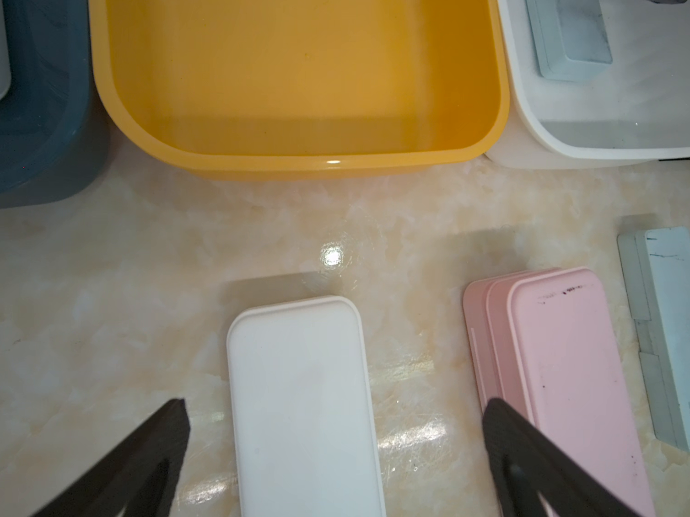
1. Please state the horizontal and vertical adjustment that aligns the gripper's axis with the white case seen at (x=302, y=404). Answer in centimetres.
Left 2.2 cm / down 8.4 cm
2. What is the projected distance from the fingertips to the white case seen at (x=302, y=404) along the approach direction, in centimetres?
6.8 cm
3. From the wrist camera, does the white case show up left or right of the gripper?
Left
